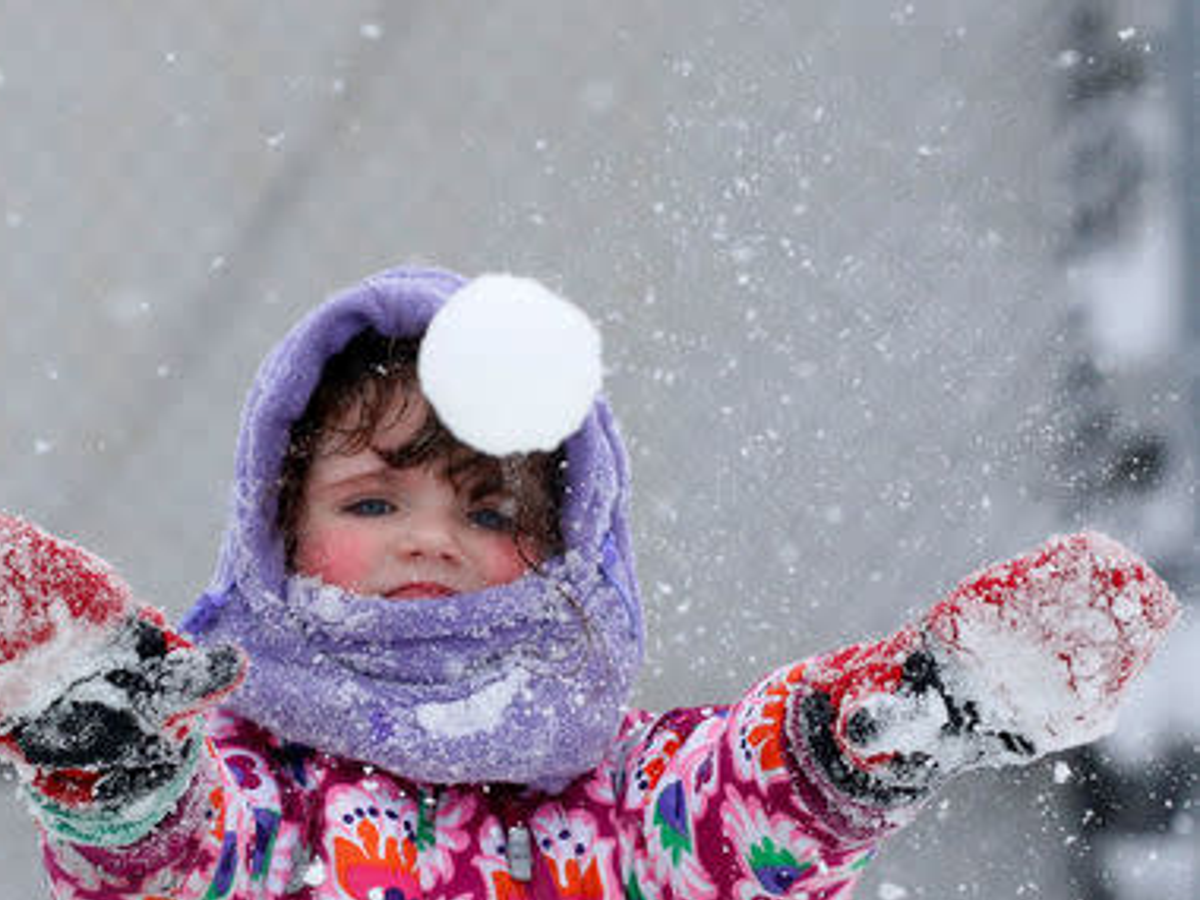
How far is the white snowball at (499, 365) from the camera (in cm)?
364.6
